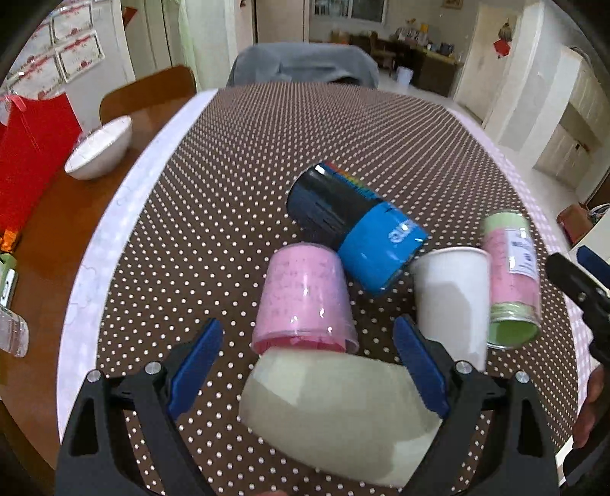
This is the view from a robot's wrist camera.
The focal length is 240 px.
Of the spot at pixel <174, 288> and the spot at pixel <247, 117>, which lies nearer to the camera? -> The spot at pixel <174, 288>
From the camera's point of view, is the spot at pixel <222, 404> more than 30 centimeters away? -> No
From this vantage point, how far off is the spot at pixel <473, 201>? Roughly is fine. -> 27 centimeters
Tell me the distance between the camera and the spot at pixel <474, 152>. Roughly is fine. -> 35 centimeters
